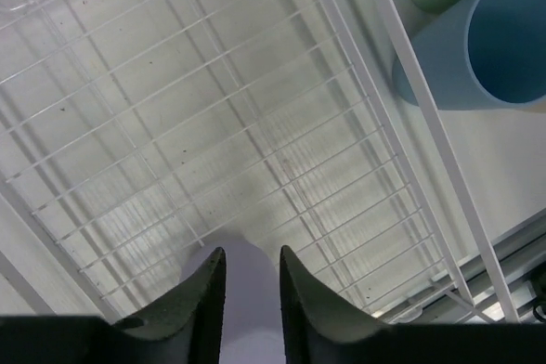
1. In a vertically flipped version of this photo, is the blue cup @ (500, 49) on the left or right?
Right.
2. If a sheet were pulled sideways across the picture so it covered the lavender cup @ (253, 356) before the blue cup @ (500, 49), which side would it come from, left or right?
Left.
